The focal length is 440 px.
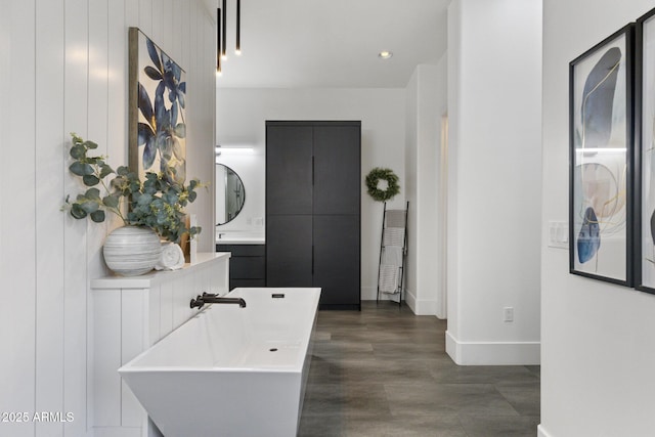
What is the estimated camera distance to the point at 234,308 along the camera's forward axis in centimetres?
296

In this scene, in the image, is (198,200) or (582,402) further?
(198,200)

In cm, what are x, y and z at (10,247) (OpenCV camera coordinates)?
(-98, 9, 137)

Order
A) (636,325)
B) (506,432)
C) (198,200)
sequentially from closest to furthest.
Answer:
(636,325), (506,432), (198,200)

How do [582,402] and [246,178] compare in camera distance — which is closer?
[582,402]

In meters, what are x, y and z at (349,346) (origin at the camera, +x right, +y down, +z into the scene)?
(0.19, 1.11, 3.83)

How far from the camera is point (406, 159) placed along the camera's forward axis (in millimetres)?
5824

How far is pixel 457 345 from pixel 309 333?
153 cm

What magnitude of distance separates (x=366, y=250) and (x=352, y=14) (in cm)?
307

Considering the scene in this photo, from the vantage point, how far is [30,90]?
57.2 inches

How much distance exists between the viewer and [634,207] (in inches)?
56.2

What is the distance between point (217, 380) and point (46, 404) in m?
0.59

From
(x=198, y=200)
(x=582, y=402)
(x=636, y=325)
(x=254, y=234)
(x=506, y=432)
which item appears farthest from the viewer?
(x=254, y=234)

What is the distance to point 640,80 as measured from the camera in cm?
139

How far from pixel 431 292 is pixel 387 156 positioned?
1.91 meters

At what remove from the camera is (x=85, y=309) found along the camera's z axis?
178 cm

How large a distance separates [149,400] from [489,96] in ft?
9.87

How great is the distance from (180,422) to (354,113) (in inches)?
191

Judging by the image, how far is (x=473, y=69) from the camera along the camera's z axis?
11.0 ft

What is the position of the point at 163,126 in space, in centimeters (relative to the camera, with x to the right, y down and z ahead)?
(-92, -52, 248)

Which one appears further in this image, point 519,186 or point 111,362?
point 519,186

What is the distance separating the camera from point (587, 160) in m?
1.68

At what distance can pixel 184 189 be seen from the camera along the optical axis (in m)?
2.46
